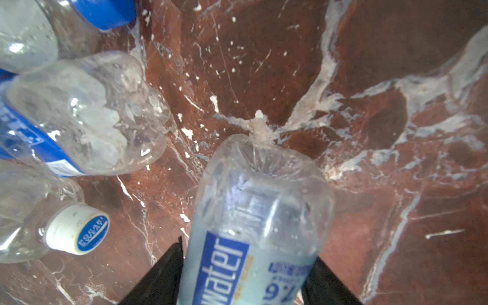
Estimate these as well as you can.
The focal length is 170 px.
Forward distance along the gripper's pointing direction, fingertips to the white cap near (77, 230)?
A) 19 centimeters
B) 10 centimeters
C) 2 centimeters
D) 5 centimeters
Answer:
C)
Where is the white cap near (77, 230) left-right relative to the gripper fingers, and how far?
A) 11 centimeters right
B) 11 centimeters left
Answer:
B)
